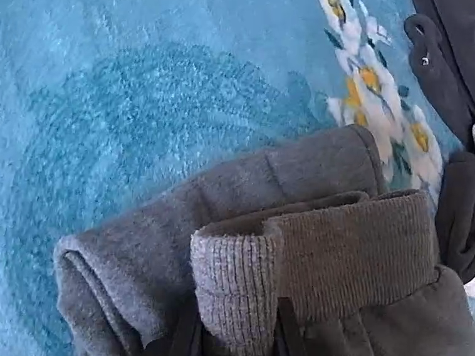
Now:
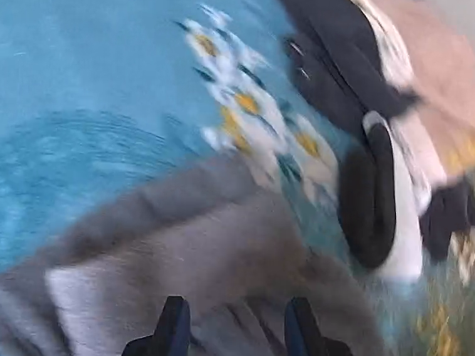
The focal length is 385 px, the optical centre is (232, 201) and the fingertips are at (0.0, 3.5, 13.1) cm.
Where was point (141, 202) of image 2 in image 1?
[267, 170]
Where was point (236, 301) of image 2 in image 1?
[351, 308]
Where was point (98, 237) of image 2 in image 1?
[219, 204]
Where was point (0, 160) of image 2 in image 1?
[99, 88]
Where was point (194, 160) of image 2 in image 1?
[318, 129]
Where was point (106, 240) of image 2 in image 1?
[228, 210]
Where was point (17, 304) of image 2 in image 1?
[117, 277]
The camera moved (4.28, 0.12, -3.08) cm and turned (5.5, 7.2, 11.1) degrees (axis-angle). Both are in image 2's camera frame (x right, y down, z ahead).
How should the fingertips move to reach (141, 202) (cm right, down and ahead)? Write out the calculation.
Match in image 1: (267, 170)
Lens distortion: small
Corrected for the turn = (267, 170) rotated by (-5.5, -7.2, -11.1) degrees = (216, 205)
Disparity in x = 216 − 141 = 75 px
Pixels from centre = 216 − 232 = -16 px
Depth = (focal length × move right − pixels from centre × move ahead) ÷ disparity = (385 × 4.28 − (-16) × (-3.08)) ÷ 75 = (1647.8 − 49.28) ÷ 75 = 1598.52 ÷ 75 = 21.3 cm
Right of the camera ≈ -5.2 cm
Down from the camera ≈ 0.1 cm
From the fingertips = (right, down, depth) − fingertips = (-5.2, 0.1, 21.3) − (0.0, 3.5, 13.1) = (-5.2, -3.4, 8.2) cm
Between the fingers? no
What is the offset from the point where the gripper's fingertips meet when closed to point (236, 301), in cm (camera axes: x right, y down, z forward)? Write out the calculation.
Match in image 1: (351, 308)
Lens distortion: too large to triangulate
Depth by eye ≈ 18.2 cm
Right of the camera = (x − centre x) × depth ÷ focal length = (236 − 232) × 18.2 ÷ 385 = 0.2 cm
Down from the camera = (y − centre y) × depth ÷ focal length = (301 − 201) × 18.2 ÷ 385 = 4.7 cm
From the fingertips = (right, down, depth) − fingertips = (0.2, 4.7, 18.2) − (0.0, 3.5, 13.1) = (0.2, 1.2, 5.1) cm
Between the fingers? no
